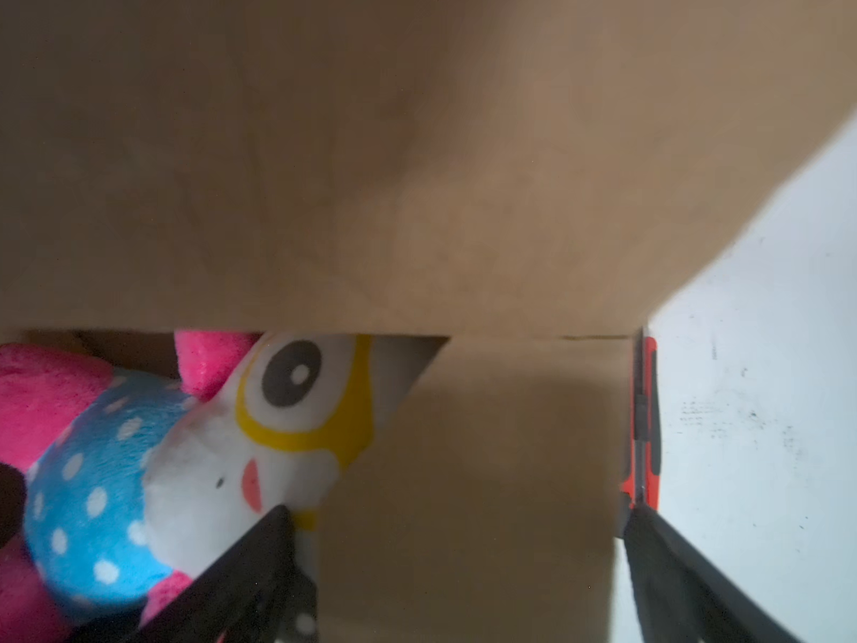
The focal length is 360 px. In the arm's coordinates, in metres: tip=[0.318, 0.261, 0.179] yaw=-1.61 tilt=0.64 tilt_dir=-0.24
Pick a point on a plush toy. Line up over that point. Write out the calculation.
Plush toy: pixel (156, 463)
Spot straight below the gripper: (424, 430)
Error right in the image ≈ -0.089 m
Error up in the image ≈ 0.012 m, after correcting for the viewing angle (in raw pixels, the point is below the landing spot)
Image right, in the arm's axes = (cos(yaw), sin(yaw)) = (cos(-1.61), sin(-1.61)) = (-0.039, -0.999)
Image up, in the arm's axes = (-sin(yaw), cos(yaw)) = (0.999, -0.039)
Move = error right · image right + error up · image up = -0.089 · (-0.039, -0.999) + 0.012 · (0.999, -0.039) = (0.015, 0.088) m
New position = tip + move = (0.318, 0.261) + (0.015, 0.088) = (0.333, 0.349) m
Distance to move = √(0.015² + 0.088²) = 0.089 m
Lined up already (within 0.02 m)? 0.089 ≥ 0.02, so no
